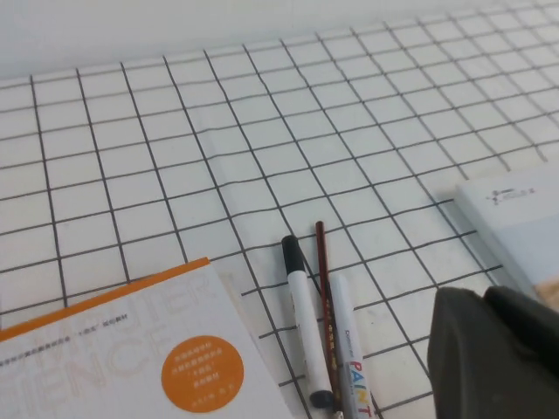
Seen from the camera, the paint marker at [351, 367] lies at a depth of 369 mm.
Measured from the camera, the closer of the spot at pixel [438, 304] and the spot at pixel [248, 171] is the spot at pixel [438, 304].
Measured from the camera, the spot at pixel [215, 319] is 351 mm away.
The camera is separated from the spot at pixel [279, 75] by 598 mm.
